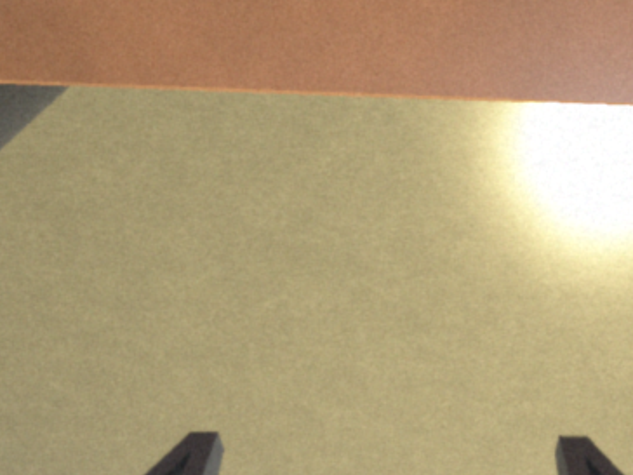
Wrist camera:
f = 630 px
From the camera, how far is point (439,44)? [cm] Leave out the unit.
17.2
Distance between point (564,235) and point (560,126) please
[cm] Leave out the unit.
19.7
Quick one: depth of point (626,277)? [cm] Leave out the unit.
100.2
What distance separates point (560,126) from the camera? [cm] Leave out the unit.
86.5
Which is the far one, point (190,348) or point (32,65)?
point (190,348)
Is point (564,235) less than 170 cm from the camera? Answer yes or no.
yes
